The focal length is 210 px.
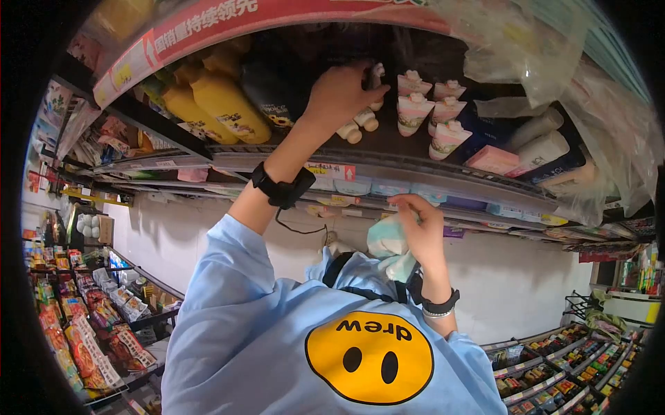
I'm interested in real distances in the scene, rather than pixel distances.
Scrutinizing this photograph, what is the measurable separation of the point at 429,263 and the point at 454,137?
0.19m

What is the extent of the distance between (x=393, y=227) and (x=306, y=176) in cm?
14.7

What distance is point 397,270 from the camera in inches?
12.93

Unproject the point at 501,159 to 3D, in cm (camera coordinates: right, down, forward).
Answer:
(23.5, -8.3, 25.5)

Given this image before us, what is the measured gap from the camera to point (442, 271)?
288mm

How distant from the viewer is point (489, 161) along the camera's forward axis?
10.71 inches

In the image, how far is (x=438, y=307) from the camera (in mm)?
304

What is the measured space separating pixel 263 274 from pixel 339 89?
0.26 m

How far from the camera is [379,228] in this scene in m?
0.31

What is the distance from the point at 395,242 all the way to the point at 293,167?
176 mm

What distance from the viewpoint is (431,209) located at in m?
0.28

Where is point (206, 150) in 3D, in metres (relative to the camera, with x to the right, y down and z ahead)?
(-0.307, -0.139, 0.376)

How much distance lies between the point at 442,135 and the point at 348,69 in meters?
0.16

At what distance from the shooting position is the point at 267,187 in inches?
9.89

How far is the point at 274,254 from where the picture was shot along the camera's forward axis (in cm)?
169.2

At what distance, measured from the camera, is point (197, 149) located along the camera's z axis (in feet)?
1.20

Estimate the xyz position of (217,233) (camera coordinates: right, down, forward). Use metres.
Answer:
(-0.178, 0.026, 0.255)

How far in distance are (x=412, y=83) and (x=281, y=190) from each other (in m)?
0.24
